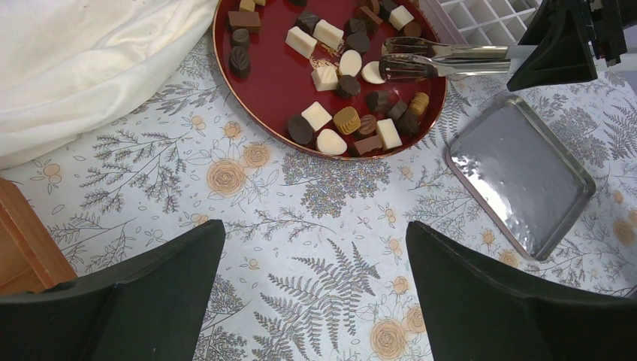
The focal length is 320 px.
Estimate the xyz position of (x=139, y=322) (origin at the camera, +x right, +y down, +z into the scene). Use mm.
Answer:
(-45, 34, 80)

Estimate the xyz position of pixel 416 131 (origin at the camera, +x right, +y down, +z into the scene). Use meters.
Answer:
(0.118, -0.065, 0.397)

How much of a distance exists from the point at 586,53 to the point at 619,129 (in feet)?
1.145

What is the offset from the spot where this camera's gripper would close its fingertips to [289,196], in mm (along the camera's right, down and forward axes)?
(-31, -5, 200)

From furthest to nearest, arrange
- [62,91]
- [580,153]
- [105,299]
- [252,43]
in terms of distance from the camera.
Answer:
[580,153] → [252,43] → [62,91] → [105,299]

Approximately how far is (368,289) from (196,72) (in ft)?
1.007

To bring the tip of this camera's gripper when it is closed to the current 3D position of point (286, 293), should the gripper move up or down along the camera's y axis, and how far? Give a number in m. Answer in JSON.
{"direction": "down", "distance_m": 0.089}

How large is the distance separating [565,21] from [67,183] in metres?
0.477

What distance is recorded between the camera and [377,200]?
0.376 metres

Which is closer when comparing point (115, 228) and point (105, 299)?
point (105, 299)

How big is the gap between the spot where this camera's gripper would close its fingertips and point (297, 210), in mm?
199

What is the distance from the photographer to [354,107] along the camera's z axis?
0.400 m

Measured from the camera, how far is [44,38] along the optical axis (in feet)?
0.965

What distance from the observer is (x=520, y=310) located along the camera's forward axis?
0.066 meters

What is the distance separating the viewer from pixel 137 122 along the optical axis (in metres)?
0.331

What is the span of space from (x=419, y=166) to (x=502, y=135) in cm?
15.2

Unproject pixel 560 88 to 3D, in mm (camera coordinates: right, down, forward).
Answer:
(397, -158, 527)

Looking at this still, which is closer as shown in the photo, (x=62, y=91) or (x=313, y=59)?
(x=62, y=91)

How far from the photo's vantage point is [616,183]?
0.493 metres

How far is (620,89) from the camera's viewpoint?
57.0 centimetres

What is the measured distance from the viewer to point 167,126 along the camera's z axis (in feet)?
1.108

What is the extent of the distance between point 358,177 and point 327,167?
0.039 metres

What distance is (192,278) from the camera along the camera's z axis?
0.368 feet

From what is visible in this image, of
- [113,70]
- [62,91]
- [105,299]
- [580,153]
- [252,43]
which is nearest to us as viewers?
[105,299]

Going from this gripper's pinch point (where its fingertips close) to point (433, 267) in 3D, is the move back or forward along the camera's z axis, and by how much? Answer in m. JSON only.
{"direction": "back", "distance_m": 0.035}

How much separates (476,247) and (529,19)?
36.6cm

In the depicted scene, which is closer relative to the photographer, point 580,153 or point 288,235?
point 288,235
